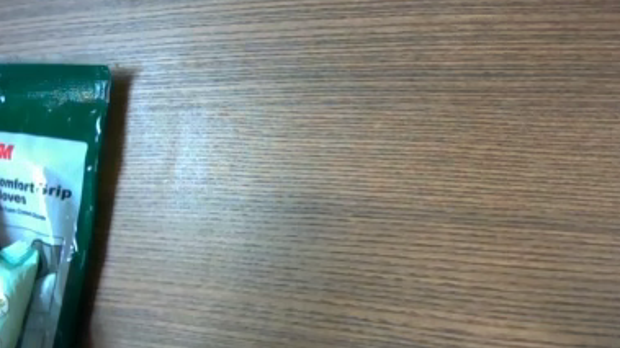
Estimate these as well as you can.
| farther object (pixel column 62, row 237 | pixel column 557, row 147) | Pixel column 62, row 237 |
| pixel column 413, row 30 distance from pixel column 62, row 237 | 19.4 cm |
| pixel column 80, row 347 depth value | 28.0 cm |
